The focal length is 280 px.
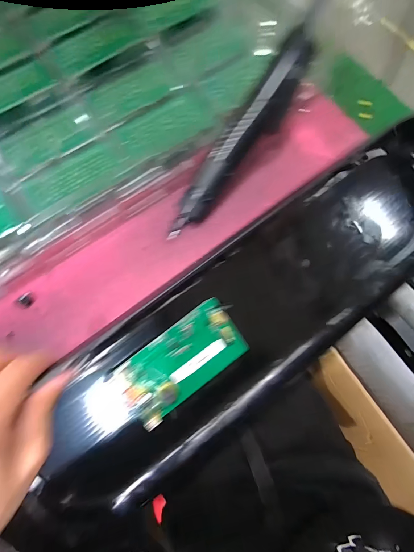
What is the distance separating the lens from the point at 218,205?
12.84 inches

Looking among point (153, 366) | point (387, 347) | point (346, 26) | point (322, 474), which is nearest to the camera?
point (153, 366)

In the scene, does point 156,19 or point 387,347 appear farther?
point 387,347

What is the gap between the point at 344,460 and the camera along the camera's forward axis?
16.57 inches

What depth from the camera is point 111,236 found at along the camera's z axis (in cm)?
31.9

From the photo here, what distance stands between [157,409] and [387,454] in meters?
0.479

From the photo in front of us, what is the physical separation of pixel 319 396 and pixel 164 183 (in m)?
0.436

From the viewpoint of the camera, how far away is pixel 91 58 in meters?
0.354

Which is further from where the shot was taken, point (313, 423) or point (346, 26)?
point (346, 26)

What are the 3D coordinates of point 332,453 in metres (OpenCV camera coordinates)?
(0.203, 0.289, 0.437)

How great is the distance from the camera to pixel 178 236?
32.3cm

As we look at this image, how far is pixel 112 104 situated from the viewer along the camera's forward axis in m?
0.351

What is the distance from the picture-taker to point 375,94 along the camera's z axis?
1.305 feet

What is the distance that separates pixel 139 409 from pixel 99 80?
14.56 inches

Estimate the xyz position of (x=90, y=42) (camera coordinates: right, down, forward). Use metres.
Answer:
(-0.138, -0.273, 0.358)

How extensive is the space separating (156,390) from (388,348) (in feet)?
1.743

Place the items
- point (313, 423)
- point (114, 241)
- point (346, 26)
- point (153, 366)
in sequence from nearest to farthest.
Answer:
point (153, 366) < point (114, 241) < point (313, 423) < point (346, 26)

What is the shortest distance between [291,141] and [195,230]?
0.169 m

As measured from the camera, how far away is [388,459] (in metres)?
0.479

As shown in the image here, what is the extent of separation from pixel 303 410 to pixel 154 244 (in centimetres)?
38.6

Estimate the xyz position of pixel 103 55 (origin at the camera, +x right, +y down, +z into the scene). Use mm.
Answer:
(-123, -259, 359)

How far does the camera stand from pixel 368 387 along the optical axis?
0.597 metres

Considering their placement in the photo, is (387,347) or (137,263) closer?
(137,263)
